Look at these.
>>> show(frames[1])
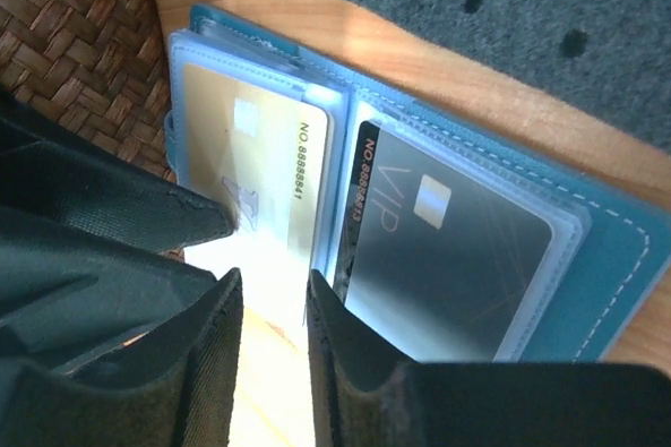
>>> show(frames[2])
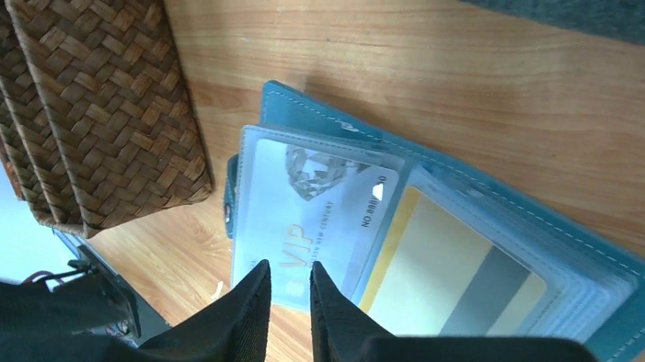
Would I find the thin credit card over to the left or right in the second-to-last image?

right

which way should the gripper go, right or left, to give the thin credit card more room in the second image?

left

